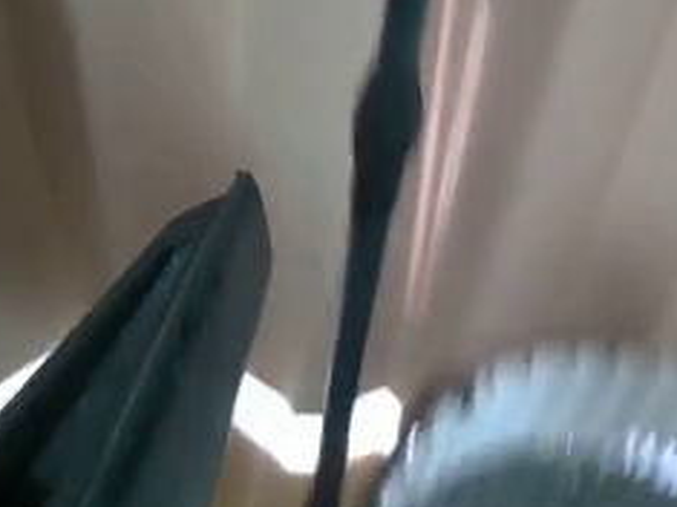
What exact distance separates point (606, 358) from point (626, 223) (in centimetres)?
15.8

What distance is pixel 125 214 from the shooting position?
894 mm

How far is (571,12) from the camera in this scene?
2.186ft

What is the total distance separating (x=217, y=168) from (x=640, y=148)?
35.9 centimetres

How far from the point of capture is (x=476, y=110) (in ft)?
2.449

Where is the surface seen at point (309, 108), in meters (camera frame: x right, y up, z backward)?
(-0.019, 0.114, -0.766)

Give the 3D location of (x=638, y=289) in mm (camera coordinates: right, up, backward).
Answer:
(305, -38, -925)

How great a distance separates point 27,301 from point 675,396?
642 millimetres

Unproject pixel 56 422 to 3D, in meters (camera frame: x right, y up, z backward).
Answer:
(-0.027, -0.017, -0.101)

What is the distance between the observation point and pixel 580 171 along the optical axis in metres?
0.795

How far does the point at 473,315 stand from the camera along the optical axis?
976 millimetres

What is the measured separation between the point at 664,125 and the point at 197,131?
38.1 cm

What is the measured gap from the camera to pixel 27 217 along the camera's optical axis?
91.3 centimetres

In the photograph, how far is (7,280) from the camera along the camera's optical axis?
3.259 feet

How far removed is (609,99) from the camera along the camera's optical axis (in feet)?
2.392

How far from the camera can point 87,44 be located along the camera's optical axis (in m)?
0.737

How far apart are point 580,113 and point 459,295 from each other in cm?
26.8
